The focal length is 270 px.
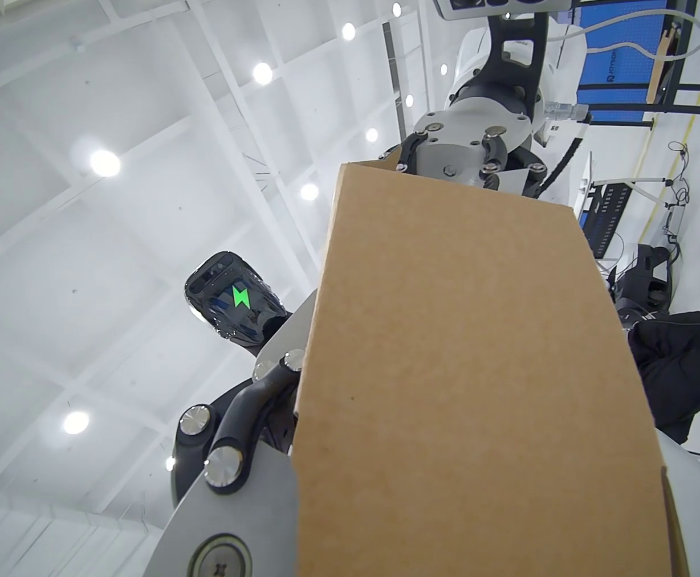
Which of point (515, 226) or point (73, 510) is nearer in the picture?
point (515, 226)

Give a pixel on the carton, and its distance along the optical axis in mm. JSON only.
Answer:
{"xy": [471, 357], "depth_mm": 57}

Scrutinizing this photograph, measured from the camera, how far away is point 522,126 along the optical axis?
15.4 centimetres

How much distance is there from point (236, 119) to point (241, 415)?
4.30m

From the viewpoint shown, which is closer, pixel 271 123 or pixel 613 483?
pixel 613 483

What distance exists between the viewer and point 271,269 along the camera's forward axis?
429.4 cm

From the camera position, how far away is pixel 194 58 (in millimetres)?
2935

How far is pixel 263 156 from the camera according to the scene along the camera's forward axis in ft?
12.13

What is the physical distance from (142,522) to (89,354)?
10.651 ft

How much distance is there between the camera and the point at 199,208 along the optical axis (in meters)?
3.54

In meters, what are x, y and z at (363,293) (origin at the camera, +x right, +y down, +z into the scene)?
(0.002, 0.001, 0.063)

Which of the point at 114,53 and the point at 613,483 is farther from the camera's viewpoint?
the point at 114,53

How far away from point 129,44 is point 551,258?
440.2cm

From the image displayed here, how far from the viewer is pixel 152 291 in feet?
11.79

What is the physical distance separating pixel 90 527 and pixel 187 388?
2629 mm

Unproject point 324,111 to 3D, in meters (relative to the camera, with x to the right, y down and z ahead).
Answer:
(-0.422, -2.749, 4.066)

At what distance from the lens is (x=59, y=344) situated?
10.370ft

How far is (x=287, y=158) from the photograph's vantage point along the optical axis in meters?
3.96
